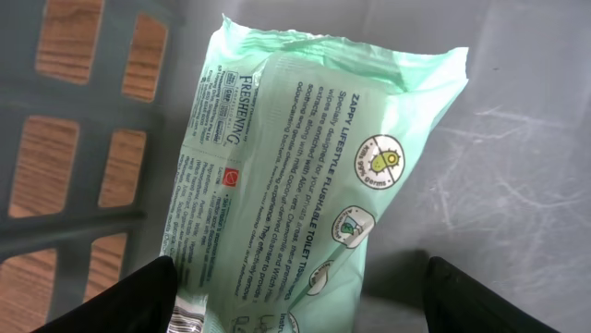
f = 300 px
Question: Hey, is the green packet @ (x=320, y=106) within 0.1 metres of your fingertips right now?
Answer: Yes

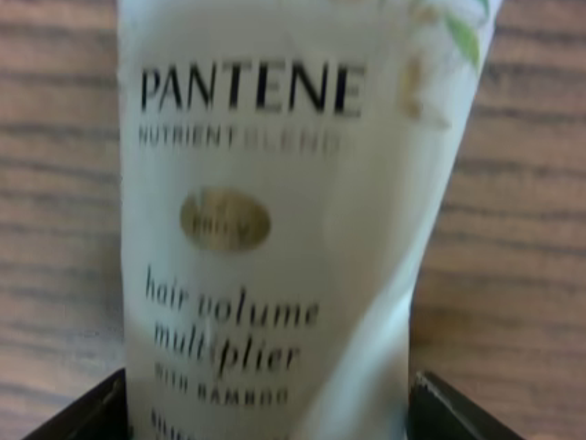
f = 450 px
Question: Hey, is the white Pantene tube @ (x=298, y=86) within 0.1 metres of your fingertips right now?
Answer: Yes

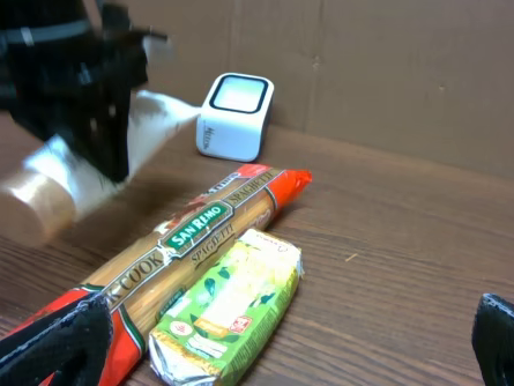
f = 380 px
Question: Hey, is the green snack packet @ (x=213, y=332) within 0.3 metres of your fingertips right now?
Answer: Yes

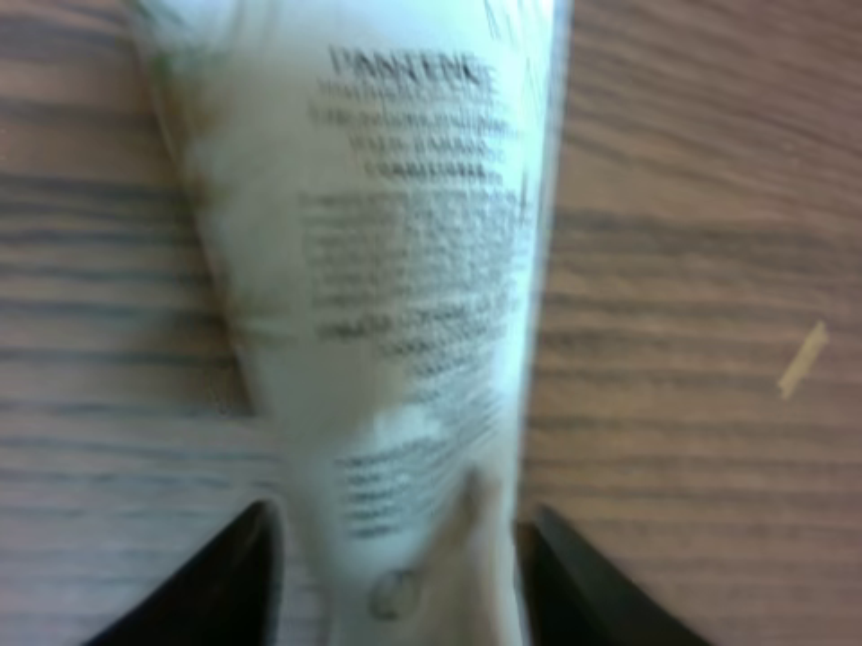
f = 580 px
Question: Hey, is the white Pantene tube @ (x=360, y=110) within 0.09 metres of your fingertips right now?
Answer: Yes

